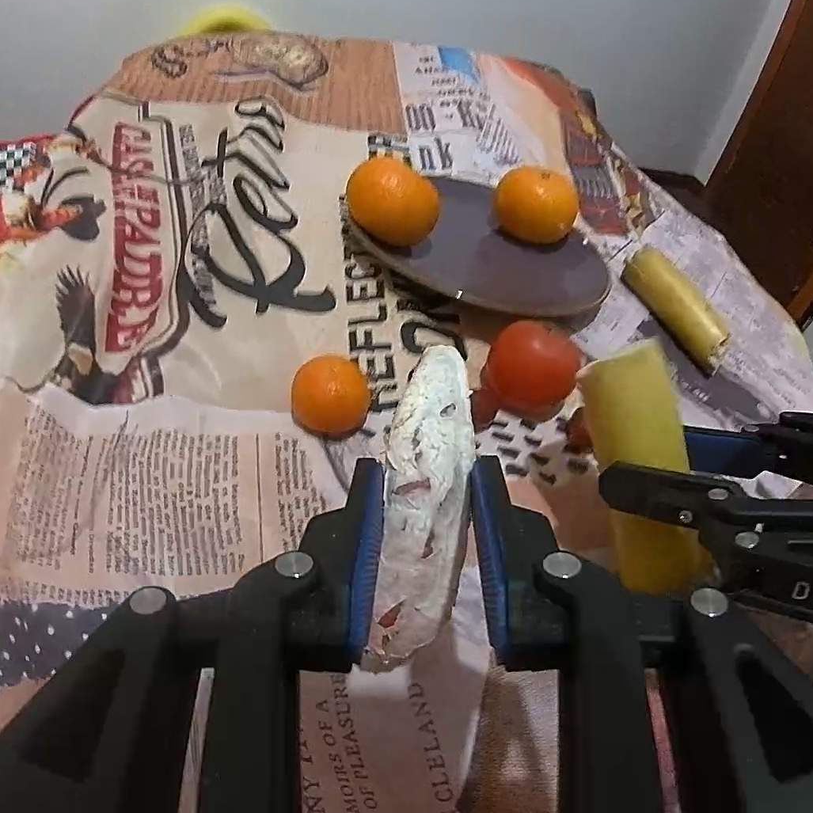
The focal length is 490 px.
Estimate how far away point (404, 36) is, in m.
1.197
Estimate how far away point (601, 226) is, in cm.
42.6
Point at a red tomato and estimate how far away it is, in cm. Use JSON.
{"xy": [533, 361], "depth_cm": 23.8}
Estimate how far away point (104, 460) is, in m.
0.178
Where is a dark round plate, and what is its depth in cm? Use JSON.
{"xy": [467, 260], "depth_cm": 33.5}
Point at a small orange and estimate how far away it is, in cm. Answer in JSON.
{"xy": [533, 203], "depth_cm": 34.8}
